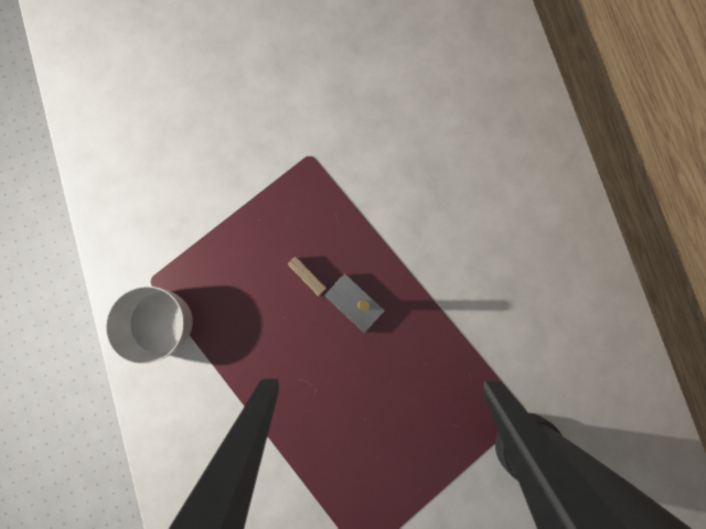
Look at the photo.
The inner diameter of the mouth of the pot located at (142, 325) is 4 in.
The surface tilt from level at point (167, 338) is 0 degrees.
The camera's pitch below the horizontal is 84 degrees.
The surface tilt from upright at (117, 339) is 6 degrees.
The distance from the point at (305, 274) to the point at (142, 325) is 9 in.
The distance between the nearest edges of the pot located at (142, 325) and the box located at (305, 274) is 6 in.
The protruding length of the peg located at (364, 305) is 2 in.
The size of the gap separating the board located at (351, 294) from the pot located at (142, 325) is 7 in.
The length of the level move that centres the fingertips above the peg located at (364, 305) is 1 in.
